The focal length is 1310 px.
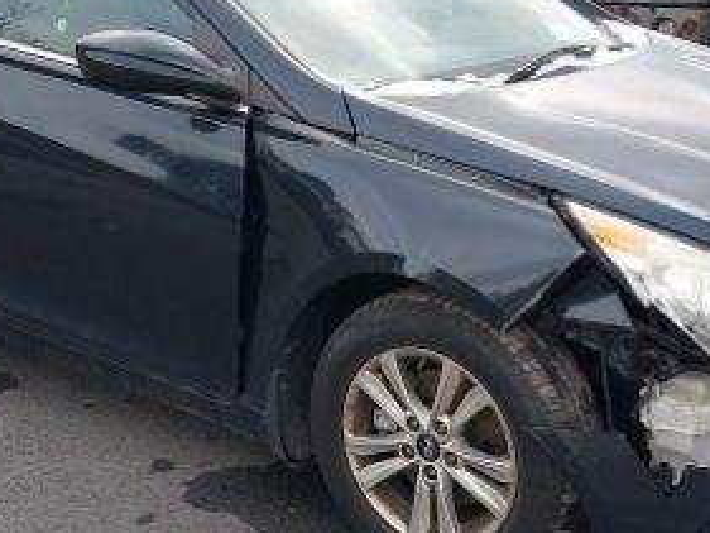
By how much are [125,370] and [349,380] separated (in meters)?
0.79

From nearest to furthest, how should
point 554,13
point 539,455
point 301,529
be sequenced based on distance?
1. point 539,455
2. point 301,529
3. point 554,13

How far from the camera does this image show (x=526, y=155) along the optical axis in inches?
114

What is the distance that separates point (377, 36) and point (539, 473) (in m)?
1.33

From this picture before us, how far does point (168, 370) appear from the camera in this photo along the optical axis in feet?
11.4

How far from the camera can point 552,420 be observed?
8.93 ft

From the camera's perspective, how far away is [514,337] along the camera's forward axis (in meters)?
2.77

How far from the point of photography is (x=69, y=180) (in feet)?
11.5

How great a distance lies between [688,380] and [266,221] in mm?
1082

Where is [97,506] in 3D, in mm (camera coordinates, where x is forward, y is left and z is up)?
(3466, 678, -632)

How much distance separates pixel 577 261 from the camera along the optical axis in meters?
2.71

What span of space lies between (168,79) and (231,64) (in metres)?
0.17

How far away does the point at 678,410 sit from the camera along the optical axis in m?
2.64

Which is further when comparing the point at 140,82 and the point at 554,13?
the point at 554,13

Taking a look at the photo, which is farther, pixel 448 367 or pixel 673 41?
pixel 673 41

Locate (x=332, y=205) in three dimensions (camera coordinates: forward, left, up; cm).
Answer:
(303, 5, 14)

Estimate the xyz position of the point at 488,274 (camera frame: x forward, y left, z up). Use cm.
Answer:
(277, -28, -2)

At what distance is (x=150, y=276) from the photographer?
341 centimetres

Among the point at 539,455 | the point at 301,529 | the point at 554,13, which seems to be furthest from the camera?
the point at 554,13

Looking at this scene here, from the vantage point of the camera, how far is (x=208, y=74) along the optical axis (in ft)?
10.4

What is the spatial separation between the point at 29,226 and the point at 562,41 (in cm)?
167

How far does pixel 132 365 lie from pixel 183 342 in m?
0.22

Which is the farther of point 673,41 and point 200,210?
point 673,41
